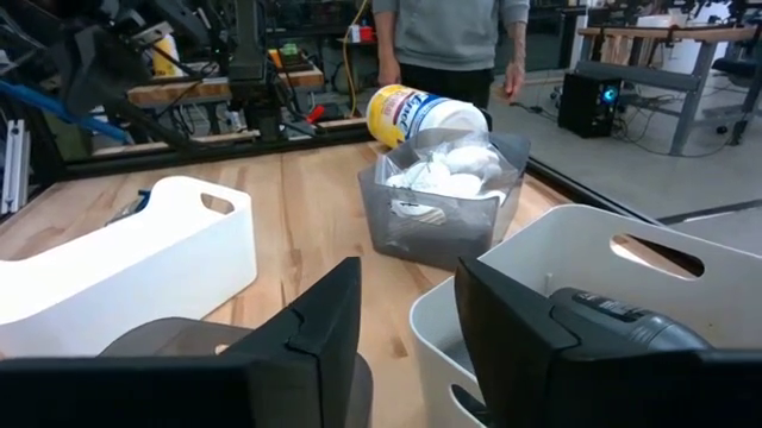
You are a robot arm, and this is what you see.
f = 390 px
Left/right offset of the white bin at pixel (556, 256) with respect to the end effector?
Answer: 5.3 in to the right
From where this photo was taken, how far away is the white bin at pixel (556, 256)?
Answer: 12.5 in
